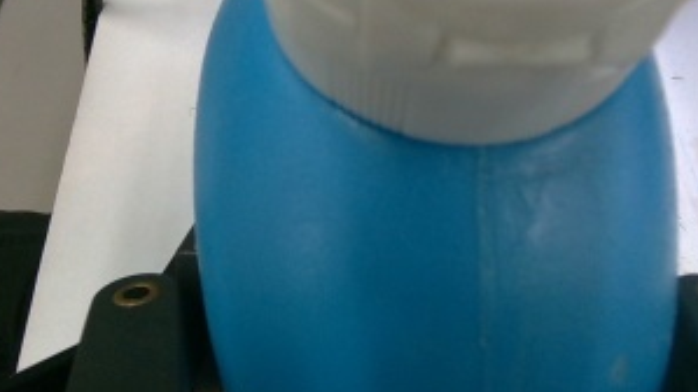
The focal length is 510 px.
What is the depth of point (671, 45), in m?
0.270
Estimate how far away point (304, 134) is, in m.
0.063
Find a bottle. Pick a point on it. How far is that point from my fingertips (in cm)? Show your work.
Where the fingertips would meet: pixel (387, 204), depth ≈ 11.2 cm
Bottle: pixel (435, 173), depth ≈ 5.9 cm
Forward = object depth - fingertip depth = 5.9 - 11.2 = -5.3 cm
Right of the fingertips ≈ 0.1 cm
Down from the fingertips ≈ -0.7 cm
Total distance = √(forward² + right² + down²) = √((-5.3)² + 0.1² + (-0.7)²) = 5.3 cm
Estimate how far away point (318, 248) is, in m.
0.060
